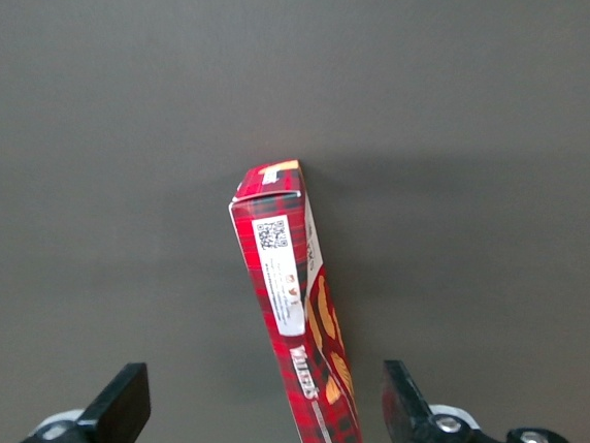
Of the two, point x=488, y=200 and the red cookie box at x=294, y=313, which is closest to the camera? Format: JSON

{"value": "red cookie box at x=294, y=313"}

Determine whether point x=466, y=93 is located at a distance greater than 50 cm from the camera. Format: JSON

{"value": false}

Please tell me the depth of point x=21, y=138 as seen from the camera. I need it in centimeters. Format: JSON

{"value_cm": 32}

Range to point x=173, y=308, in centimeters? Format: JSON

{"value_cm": 36}

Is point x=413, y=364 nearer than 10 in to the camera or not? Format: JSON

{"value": false}

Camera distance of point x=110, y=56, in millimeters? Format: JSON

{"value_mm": 296}

